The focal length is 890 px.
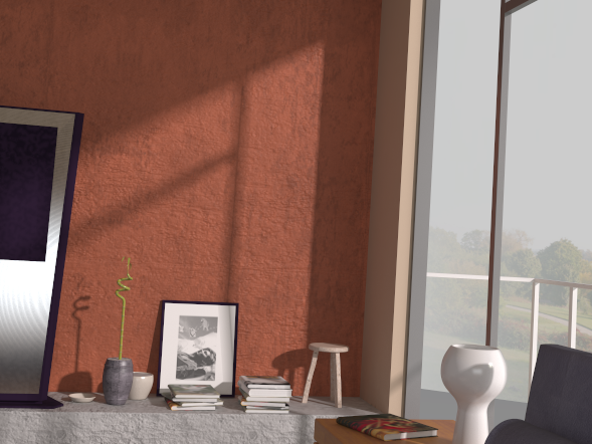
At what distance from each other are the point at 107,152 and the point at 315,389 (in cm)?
193

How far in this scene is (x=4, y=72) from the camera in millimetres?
5220

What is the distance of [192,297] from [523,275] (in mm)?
17283

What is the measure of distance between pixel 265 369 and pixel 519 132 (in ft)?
57.3

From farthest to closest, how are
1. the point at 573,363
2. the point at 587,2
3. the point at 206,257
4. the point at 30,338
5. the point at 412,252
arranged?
the point at 587,2, the point at 206,257, the point at 412,252, the point at 30,338, the point at 573,363

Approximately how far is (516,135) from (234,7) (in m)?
17.3

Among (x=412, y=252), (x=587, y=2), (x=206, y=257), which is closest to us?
(x=412, y=252)

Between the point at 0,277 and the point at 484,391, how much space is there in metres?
2.86

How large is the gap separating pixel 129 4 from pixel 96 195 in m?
1.17

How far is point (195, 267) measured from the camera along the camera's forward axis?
17.9 feet

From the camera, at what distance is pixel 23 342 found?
4.79 meters

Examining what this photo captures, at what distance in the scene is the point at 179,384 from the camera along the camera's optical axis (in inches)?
210

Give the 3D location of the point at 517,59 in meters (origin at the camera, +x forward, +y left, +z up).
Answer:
(21.86, -5.52, 4.05)

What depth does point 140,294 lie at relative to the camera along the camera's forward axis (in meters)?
5.38

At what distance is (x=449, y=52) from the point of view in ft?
74.4

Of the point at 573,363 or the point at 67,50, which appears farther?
the point at 67,50

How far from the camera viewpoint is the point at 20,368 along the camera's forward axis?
15.7 ft

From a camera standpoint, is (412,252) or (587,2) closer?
(412,252)

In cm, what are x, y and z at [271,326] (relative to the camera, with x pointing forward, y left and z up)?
(555, 15, -64)

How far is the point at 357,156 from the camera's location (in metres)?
5.67

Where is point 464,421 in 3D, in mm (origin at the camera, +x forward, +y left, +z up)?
(2986, -560, -659)

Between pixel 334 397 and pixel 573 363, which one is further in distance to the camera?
pixel 334 397

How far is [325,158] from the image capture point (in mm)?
5623
